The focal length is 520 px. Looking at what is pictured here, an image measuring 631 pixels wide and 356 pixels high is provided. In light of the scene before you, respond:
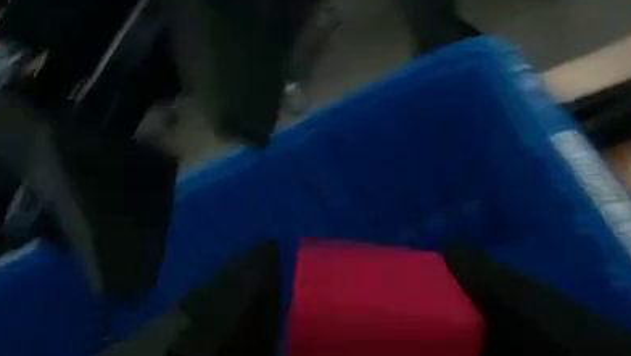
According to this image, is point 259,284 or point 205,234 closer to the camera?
point 259,284

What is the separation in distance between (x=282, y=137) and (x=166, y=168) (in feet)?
0.829

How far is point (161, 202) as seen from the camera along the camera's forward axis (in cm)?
16.0

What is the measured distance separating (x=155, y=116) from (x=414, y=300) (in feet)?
0.434

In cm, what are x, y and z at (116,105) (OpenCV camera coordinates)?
(-6.5, -2.4, 17.1)

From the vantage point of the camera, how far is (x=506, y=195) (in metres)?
0.447

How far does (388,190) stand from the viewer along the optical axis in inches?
17.81

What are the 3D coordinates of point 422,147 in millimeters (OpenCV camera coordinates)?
(89, -25, 434)

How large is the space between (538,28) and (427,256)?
235.6 centimetres

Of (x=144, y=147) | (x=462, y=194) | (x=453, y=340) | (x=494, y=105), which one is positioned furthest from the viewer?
(x=462, y=194)

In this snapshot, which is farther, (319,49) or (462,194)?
(319,49)

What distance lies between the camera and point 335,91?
2.882 m

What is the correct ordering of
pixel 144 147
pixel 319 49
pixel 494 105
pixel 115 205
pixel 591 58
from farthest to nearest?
1. pixel 319 49
2. pixel 591 58
3. pixel 494 105
4. pixel 144 147
5. pixel 115 205

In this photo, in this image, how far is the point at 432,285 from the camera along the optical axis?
8.9 cm

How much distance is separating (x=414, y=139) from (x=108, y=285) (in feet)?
1.128

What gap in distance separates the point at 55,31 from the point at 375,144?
0.299 meters

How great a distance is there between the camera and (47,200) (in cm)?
14.0

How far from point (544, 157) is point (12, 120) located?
0.239m

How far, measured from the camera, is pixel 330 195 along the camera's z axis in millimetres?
455

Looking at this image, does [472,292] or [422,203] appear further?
[422,203]

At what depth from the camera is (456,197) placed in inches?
18.02

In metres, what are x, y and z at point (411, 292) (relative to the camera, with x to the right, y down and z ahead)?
(0.016, 0.019, 0.086)

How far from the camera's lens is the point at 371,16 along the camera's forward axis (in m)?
3.471
